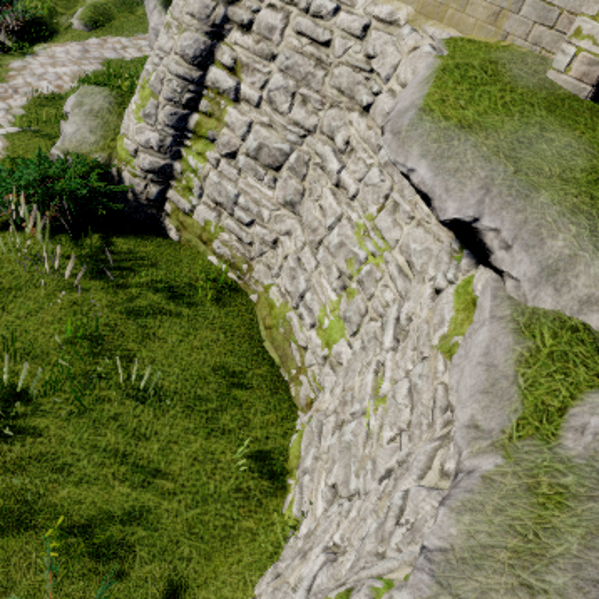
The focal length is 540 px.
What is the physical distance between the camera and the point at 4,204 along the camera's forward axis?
7.76m

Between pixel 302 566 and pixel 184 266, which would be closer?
pixel 302 566

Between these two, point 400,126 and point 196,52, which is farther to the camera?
point 196,52

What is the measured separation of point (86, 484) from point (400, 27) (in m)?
6.01

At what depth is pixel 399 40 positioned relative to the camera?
18.7 ft

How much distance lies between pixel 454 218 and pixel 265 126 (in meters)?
4.36

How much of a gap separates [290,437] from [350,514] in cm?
255

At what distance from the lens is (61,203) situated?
8055 millimetres

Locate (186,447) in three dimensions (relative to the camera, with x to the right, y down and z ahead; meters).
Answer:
(-1.29, 1.63, 6.23)

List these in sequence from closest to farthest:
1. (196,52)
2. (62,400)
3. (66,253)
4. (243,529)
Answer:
(243,529) < (62,400) < (196,52) < (66,253)

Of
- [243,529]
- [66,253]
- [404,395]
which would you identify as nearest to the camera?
[404,395]

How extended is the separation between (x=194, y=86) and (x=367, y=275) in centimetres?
410

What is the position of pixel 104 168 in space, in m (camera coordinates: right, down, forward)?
(-3.31, -2.25, 8.73)

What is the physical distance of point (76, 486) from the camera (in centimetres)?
565

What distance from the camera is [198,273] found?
804cm

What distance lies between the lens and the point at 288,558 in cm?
497

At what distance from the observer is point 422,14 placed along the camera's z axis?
579 centimetres

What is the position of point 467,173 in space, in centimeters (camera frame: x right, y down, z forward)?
(116, -89, 368)

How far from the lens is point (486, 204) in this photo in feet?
11.7

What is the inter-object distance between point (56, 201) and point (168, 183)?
1.83 meters

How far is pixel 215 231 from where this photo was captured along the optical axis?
8324 mm

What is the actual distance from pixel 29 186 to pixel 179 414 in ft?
14.0

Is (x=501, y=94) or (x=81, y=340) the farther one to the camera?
(x=81, y=340)
